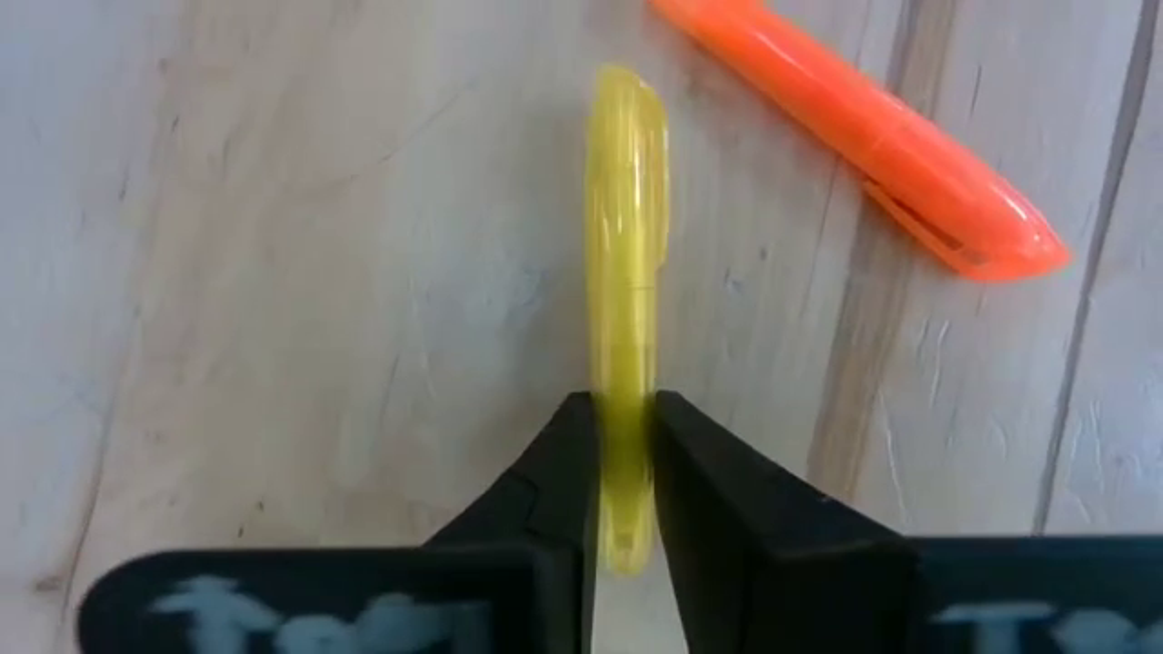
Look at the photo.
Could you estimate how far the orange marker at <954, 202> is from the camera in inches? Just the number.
3.8
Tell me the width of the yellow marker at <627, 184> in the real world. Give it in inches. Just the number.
0.4
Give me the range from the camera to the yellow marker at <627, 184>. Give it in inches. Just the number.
3.9
